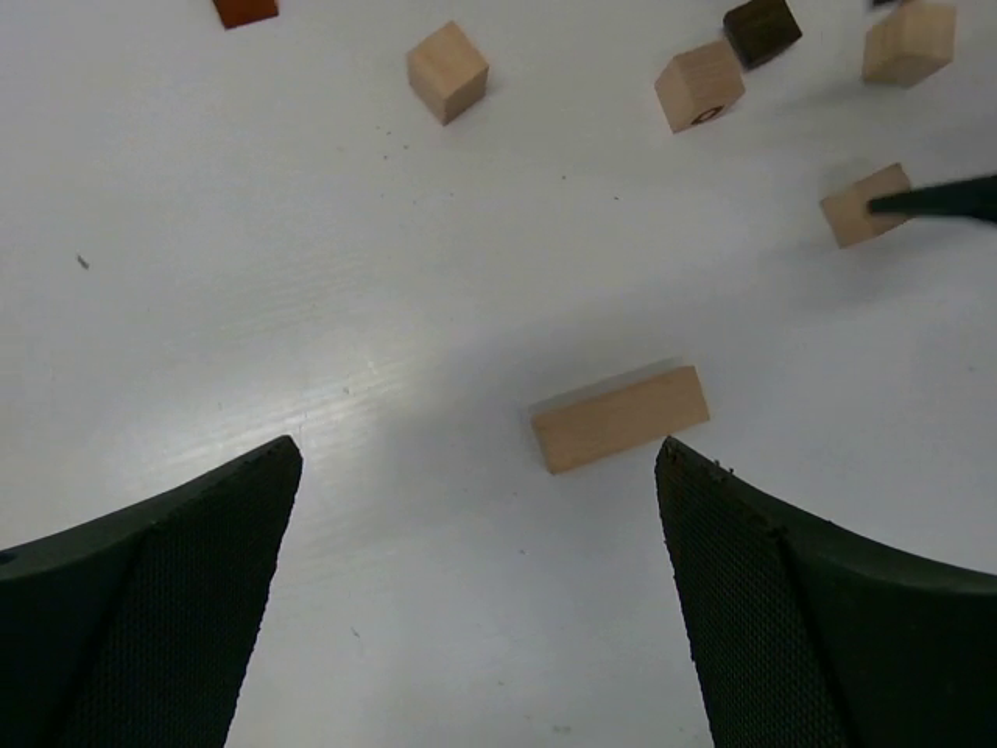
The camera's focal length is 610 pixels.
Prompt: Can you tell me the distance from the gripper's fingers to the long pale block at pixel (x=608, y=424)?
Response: Close to 0.177 m.

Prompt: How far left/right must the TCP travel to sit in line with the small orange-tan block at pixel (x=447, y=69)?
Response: Around 0.020 m to the left.

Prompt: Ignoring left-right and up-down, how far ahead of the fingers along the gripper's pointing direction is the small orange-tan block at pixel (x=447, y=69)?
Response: 0.222 m.

